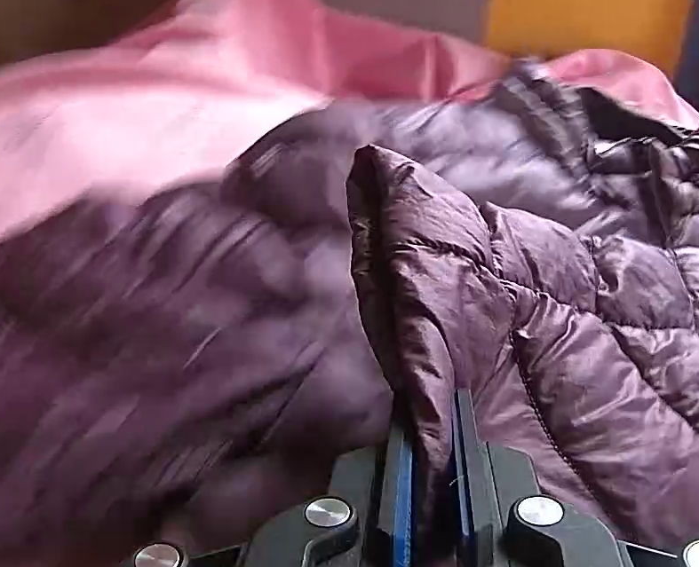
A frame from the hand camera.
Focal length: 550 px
The actual distance between the point at (491, 131) and the point at (131, 492) is close to 9.9 in.
The estimated depth of the point at (131, 492) from the camera is 5.7 in.
The point at (154, 388) appears at a camera distance of 6.6 in.
The distance between the lens and the point at (149, 32) is 20.5 in.
